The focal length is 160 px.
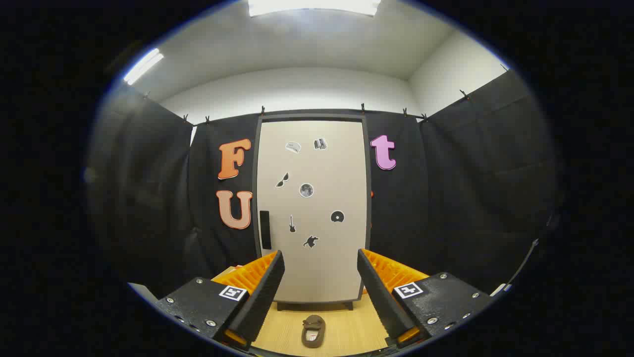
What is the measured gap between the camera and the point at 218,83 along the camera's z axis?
1248mm

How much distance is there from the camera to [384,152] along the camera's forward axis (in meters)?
1.03

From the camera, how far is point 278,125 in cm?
50.9

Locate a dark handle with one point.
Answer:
(265, 229)

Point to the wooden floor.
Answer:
(346, 330)

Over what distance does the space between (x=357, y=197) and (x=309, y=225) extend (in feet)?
0.59

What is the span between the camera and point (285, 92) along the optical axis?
1.28 metres

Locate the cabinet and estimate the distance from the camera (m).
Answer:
(312,208), 0.491 m

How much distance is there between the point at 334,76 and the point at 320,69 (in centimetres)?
21.6

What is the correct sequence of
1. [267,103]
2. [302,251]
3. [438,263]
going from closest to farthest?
[302,251]
[438,263]
[267,103]

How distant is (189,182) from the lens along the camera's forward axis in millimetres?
939

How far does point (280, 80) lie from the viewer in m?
1.30

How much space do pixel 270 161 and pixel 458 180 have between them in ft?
3.47

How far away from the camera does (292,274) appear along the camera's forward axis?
0.48 metres

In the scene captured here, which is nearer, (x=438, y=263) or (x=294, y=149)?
(x=294, y=149)

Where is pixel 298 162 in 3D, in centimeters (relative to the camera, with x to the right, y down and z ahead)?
(-6.9, -8.0, 50.1)

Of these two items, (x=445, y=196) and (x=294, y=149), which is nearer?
(x=294, y=149)

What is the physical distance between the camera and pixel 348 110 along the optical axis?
1059 millimetres

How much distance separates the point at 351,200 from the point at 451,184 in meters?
0.81

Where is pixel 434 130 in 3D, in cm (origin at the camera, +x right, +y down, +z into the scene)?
(83.1, -46.1, 91.0)
